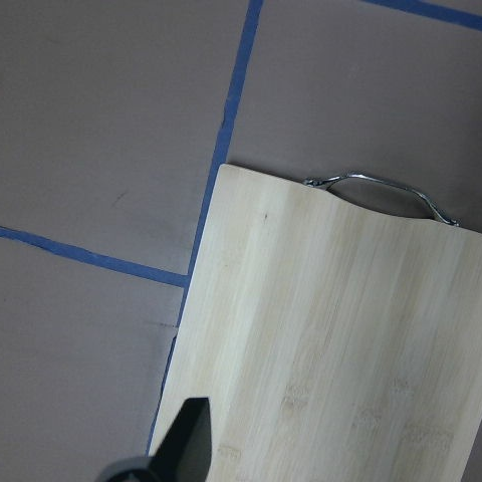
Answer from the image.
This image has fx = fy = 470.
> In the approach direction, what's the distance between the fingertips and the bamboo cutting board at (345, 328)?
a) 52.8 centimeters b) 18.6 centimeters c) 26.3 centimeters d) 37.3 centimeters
b) 18.6 centimeters
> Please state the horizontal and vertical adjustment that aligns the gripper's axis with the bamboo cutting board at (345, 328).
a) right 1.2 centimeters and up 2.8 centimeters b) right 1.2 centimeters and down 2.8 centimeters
b) right 1.2 centimeters and down 2.8 centimeters
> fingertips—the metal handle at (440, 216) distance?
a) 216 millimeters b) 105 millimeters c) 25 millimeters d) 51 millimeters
a) 216 millimeters
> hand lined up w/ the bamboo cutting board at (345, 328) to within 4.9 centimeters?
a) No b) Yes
b) Yes
